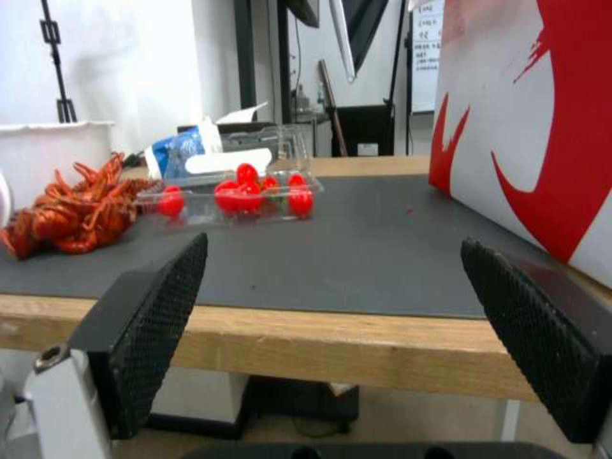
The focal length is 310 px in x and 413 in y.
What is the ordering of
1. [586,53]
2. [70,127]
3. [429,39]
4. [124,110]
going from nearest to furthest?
[586,53] → [70,127] → [124,110] → [429,39]

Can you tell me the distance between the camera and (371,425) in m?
1.125

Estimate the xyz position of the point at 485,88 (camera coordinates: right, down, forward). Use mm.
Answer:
(166, -97, 283)

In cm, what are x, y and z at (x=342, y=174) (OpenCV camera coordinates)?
(7.1, -7.9, 59.3)

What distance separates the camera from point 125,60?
32.92 inches

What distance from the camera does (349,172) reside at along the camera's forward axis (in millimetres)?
603

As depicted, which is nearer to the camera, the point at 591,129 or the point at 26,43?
the point at 591,129

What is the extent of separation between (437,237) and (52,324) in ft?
1.038

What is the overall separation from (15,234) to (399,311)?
0.340 metres

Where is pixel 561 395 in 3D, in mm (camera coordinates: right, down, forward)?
(63, 31, 75)

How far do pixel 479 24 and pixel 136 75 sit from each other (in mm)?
842

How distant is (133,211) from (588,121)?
38.3 cm

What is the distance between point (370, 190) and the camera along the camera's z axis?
45.9 centimetres

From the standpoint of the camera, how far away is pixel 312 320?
19.5cm

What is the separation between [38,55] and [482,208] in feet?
3.801

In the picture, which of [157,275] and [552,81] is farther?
[552,81]

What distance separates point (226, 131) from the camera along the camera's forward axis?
0.719 m

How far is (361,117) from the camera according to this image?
262.3 cm

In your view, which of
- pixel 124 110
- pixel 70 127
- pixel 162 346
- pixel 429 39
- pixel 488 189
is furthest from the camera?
pixel 429 39

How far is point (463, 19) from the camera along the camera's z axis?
1.015 ft

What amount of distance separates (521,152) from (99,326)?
0.291m

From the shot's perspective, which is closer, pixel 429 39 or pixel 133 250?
pixel 133 250

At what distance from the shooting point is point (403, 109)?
253.2cm
